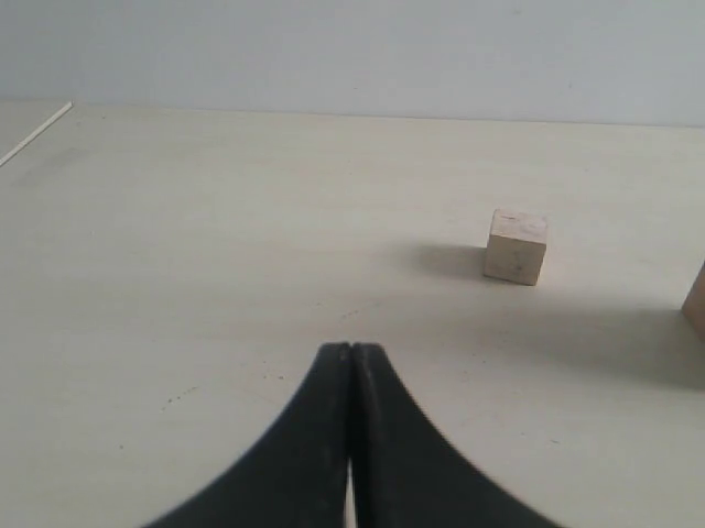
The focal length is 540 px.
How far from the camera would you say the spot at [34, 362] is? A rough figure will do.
0.34 metres.
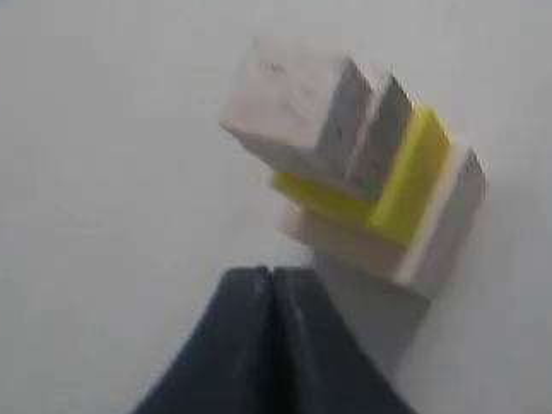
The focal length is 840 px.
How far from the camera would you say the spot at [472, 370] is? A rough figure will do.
0.48 metres.
